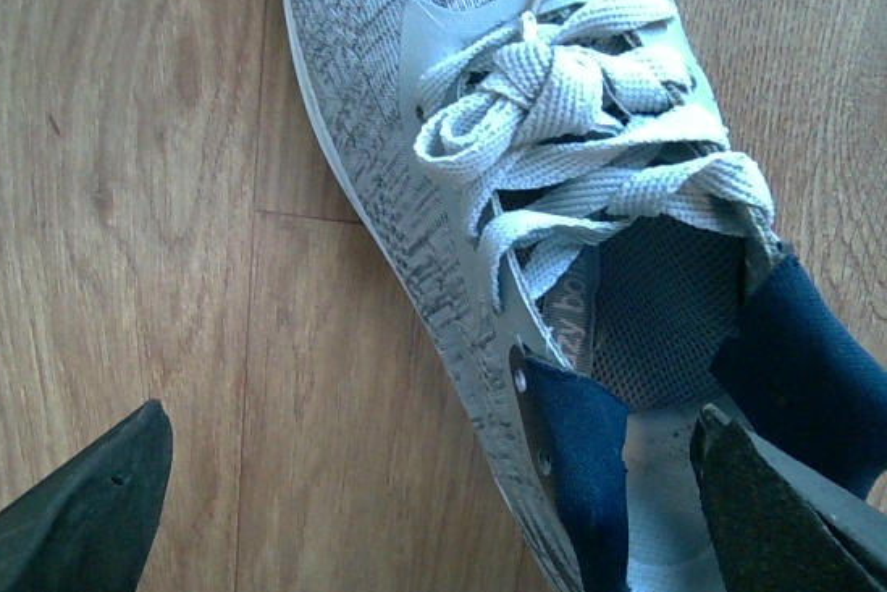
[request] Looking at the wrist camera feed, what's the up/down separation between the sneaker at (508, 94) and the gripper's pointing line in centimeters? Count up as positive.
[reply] 4.4
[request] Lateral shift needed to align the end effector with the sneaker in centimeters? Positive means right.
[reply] 1.4
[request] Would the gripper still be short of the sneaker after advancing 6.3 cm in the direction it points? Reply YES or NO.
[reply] NO
